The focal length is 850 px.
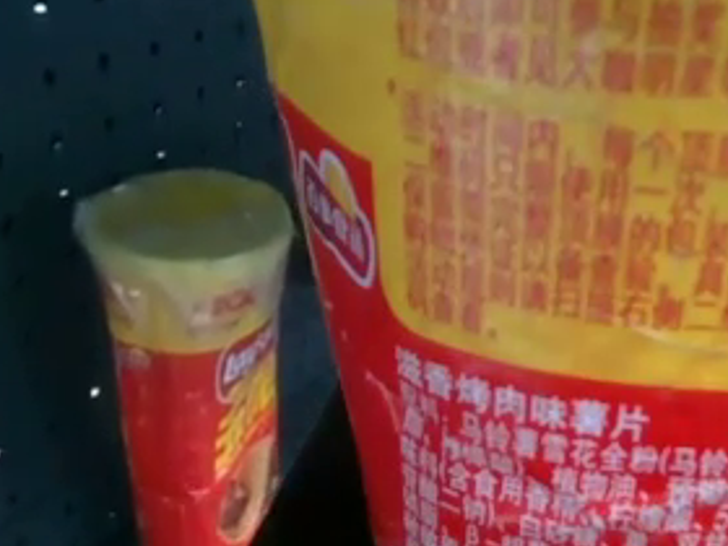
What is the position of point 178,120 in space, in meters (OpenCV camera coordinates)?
(-0.079, -0.066, 0.397)

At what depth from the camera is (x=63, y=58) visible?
0.34 meters

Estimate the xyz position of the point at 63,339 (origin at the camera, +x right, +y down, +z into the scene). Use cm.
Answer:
(-12.3, 2.9, 37.9)

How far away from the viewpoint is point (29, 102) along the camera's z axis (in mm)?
336

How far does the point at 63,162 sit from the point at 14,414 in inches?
4.13

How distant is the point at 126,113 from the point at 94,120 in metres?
0.01

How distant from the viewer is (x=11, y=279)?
0.35 metres

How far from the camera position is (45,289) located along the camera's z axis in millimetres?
364

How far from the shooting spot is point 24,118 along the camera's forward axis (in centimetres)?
33.5

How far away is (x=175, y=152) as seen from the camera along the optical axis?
0.40 meters

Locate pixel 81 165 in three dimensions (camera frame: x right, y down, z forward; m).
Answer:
(-0.108, -0.041, 0.362)

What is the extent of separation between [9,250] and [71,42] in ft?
0.27

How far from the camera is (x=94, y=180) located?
370 millimetres

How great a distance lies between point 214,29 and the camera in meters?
0.40

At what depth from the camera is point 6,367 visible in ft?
1.18

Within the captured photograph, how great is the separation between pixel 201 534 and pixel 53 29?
0.20 meters
